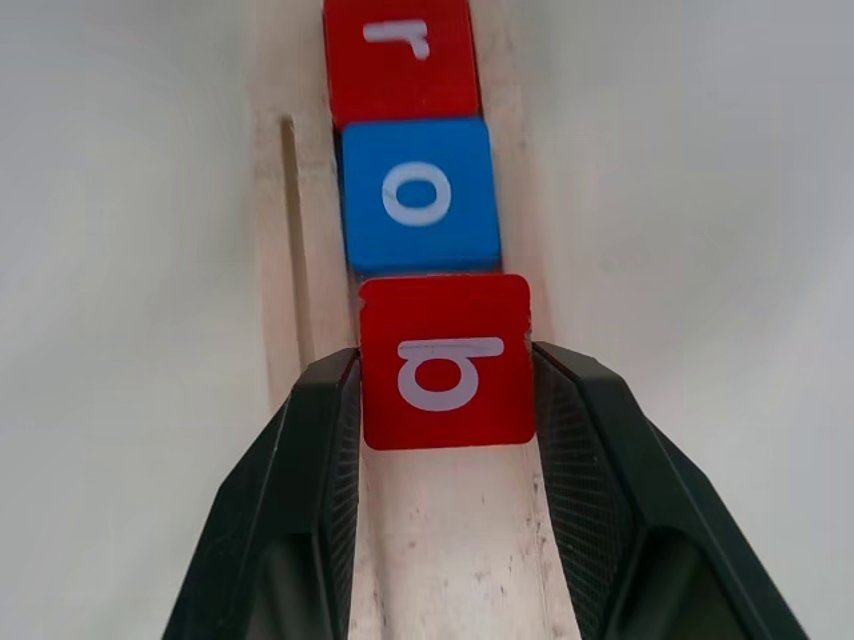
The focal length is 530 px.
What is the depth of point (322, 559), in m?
0.060
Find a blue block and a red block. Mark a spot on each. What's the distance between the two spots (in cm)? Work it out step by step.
Blue block: at (419, 187), depth ≈ 11.0 cm
Red block: at (446, 347), depth ≈ 9.7 cm
Difference across the image ≈ 3.3 cm
Depth difference = 11.0 − 9.7 = 1.3 cm
Total distance = √(difference across the image² + depth difference²) = √(3.3² + 1.3²) = 3.5 cm
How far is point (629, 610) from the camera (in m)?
0.062
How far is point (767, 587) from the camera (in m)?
0.055
